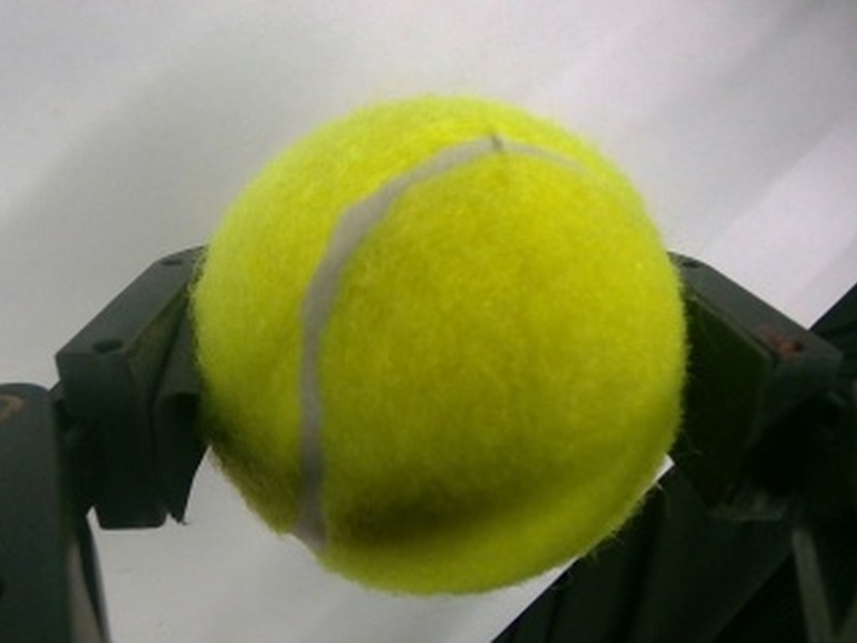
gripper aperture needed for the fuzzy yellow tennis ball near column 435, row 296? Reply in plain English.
About 5.3 cm, judging by the image.

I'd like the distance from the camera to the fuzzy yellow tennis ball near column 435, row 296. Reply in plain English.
Its depth is about 5.1 cm.

